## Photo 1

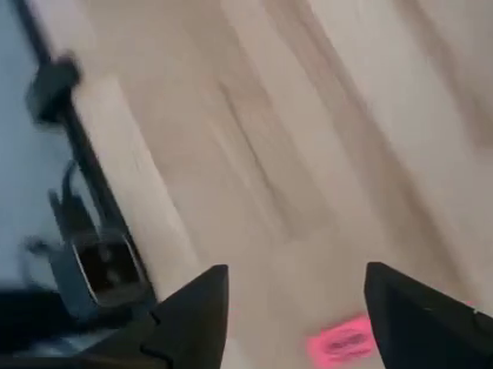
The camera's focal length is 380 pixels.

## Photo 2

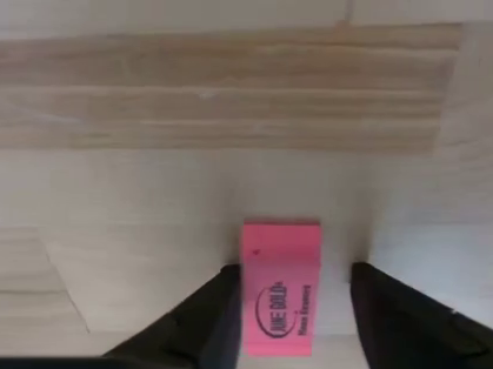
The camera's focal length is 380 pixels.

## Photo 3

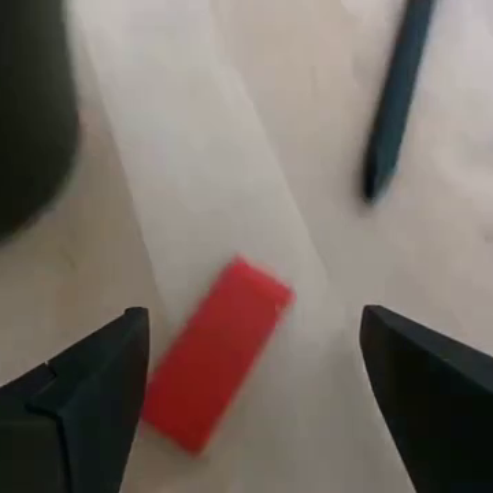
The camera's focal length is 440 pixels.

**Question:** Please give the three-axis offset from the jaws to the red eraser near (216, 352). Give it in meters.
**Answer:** Left: 0.009 metres, down: 0.008 metres and forward: 0.000 metres.

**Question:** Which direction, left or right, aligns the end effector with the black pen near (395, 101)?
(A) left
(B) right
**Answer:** B

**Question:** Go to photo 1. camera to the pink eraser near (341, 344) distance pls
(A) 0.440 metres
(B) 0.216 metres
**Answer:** B

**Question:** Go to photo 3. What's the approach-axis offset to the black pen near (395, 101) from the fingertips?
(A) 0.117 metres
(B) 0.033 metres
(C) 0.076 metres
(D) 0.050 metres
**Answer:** D

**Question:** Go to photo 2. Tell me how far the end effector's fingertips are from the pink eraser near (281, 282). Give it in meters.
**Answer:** 0.012 metres.

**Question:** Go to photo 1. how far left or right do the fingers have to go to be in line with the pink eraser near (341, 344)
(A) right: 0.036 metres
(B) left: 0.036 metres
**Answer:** A

